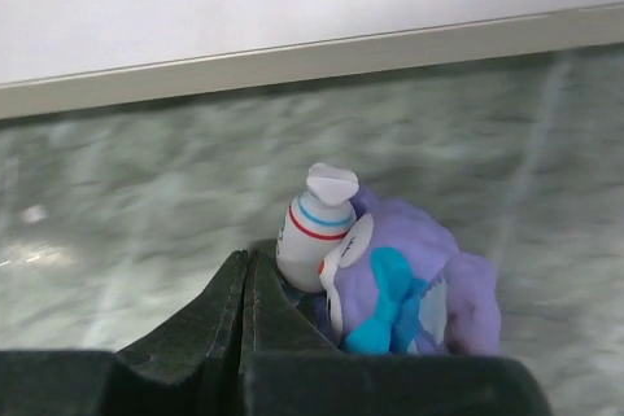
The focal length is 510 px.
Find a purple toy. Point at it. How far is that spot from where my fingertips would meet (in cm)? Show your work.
Where the fingertips would meet: pixel (248, 266), depth ≈ 14.9 cm
Purple toy: pixel (405, 293), depth ≈ 10.4 cm
Forward = object depth - fingertip depth = 10.4 - 14.9 = -4.5 cm
Right of the fingertips ≈ 3.4 cm
Down from the fingertips ≈ 0.0 cm
Total distance = √(forward² + right² + down²) = √((-4.5)² + 3.4² + 0.0²) = 5.6 cm
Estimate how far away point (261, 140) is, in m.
0.160
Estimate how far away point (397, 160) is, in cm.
15.3
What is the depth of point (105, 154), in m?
0.166
